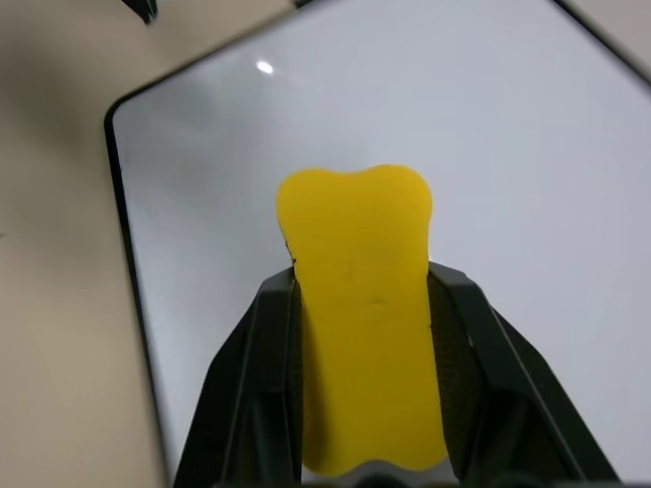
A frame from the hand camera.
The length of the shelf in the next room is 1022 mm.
How far back from the lens is pixel [446, 302]? Answer: 3.1 inches
I want to know how far the yellow eraser @ [361, 316] is from the camera. Answer: 3.5 inches
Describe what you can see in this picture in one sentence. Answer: A black gripper holds a yellow object with wavy ends above a glossy white board with a black edge, which lies against a beige surface.
What is the depth value of pixel [396, 226]? Answer: 3.7 inches
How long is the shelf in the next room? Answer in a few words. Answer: 1022 mm
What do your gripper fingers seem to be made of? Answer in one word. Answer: Plastic
Depth reading at pixel [406, 221]? Answer: 3.7 inches
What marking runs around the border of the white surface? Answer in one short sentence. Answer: A thin black line runs along its border.
